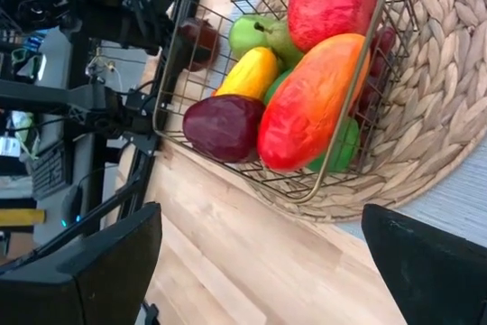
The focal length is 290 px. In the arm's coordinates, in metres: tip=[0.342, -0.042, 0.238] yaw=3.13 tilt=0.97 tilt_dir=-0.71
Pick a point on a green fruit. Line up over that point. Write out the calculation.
Green fruit: at (346, 144)
Where the gripper would land: (445, 221)
Gap right in the image ≈ -0.045 m
Gap up in the image ≈ 0.064 m
Image right, in the arm's axes = (cos(yaw), sin(yaw)) = (cos(3.13), sin(3.13)) = (-1.000, 0.012)
Image up, in the arm's axes = (-sin(yaw), cos(yaw)) = (-0.012, -1.000)
Move = gap right × image right + gap up × image up = -0.045 × (-1.000, 0.012) + 0.064 × (-0.012, -1.000) = (0.044, -0.065) m
Goal = tip + move = (0.342, -0.042) + (0.044, -0.065) = (0.386, -0.107) m
Length of the move = √(0.044² + (-0.065)²) = 0.078 m
Lined up before moving (within 0.02 m)? 0.078 ≥ 0.02, so no
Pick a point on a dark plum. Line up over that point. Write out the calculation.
Dark plum: at (222, 117)
Where the gripper would land: (445, 221)
Gap right in the image ≈ -0.122 m
Gap up in the image ≈ 0.092 m
Image right, in the arm's axes = (cos(yaw), sin(yaw)) = (cos(3.13), sin(3.13)) = (-1.000, 0.012)
Image up, in the arm's axes = (-sin(yaw), cos(yaw)) = (-0.012, -1.000)
Move = gap right × image right + gap up × image up = -0.122 × (-1.000, 0.012) + 0.092 × (-0.012, -1.000) = (0.121, -0.093) m
Goal = tip + move = (0.342, -0.042) + (0.121, -0.093) = (0.463, -0.135) m
Length of the move = √(0.121² + (-0.093)²) = 0.153 m
Lined up before moving (within 0.02 m)? 0.153 ≥ 0.02, so no
